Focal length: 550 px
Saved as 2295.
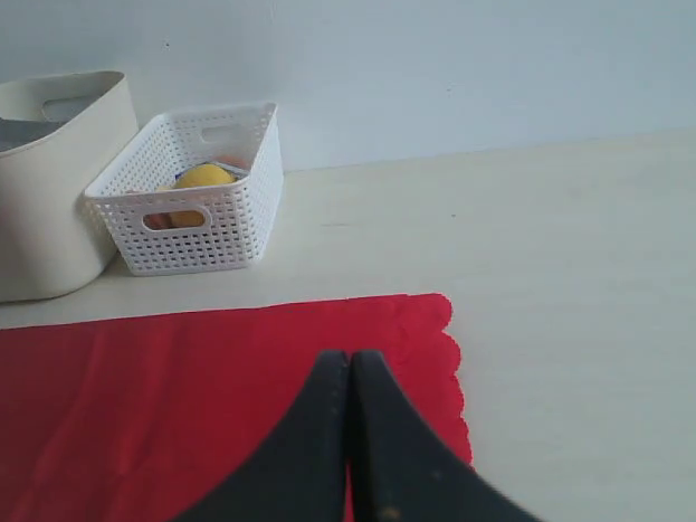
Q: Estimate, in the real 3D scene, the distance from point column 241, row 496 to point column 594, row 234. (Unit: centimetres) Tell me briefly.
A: roughly 48.8 centimeters
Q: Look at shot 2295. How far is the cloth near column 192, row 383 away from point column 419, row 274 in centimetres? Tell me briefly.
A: I'd say 20.3 centimeters.
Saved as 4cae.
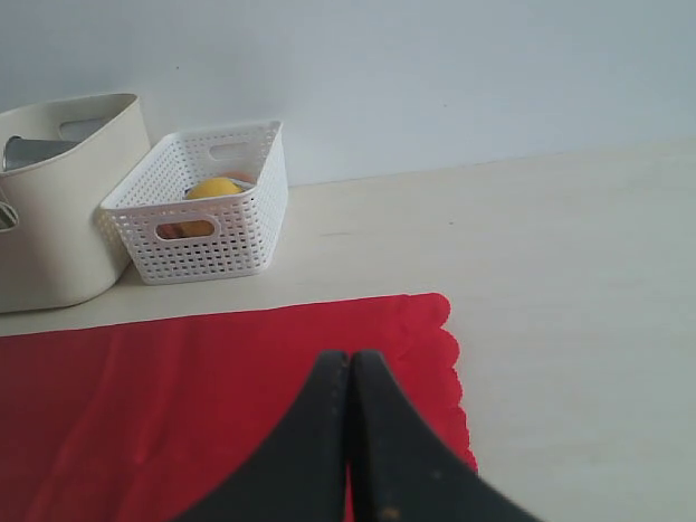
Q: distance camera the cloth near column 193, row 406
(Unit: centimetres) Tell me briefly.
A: Maybe 38.7 centimeters.
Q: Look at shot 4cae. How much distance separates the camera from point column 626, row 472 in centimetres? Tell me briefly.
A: 31.2 centimeters, roughly.
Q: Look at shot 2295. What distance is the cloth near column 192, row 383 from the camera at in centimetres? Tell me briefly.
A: 38.4 centimeters.
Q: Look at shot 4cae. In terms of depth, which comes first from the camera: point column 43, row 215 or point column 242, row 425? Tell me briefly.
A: The closer one is point column 242, row 425.
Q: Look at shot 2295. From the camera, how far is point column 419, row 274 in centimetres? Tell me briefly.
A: Point column 419, row 274 sits about 47.2 centimeters away.
